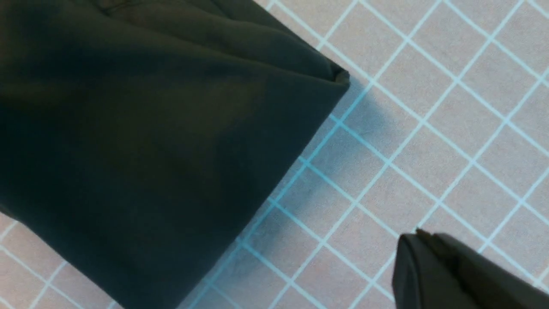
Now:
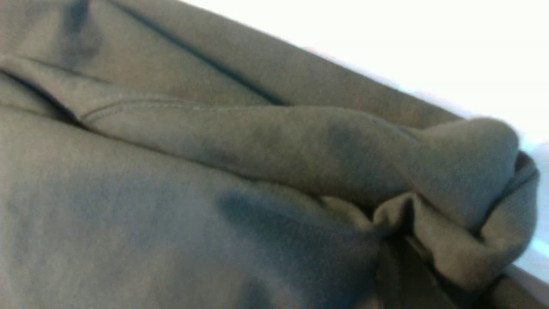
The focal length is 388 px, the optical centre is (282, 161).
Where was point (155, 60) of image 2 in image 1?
out of view
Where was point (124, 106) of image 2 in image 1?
out of view
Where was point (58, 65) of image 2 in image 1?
out of view
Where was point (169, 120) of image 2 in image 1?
out of view
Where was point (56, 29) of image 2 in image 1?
out of view
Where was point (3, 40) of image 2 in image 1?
out of view
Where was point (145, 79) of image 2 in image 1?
out of view
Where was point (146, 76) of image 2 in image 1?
out of view
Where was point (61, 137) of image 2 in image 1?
out of view
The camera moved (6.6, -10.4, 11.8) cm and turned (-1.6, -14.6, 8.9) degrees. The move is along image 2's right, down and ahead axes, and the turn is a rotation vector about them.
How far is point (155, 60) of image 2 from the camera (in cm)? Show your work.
In image 1: out of view, so can't triangulate
Depth by eye ≈ 15.7 cm
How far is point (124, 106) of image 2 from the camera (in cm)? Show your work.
In image 1: out of view, so can't triangulate
Depth by eye ≈ 15.0 cm
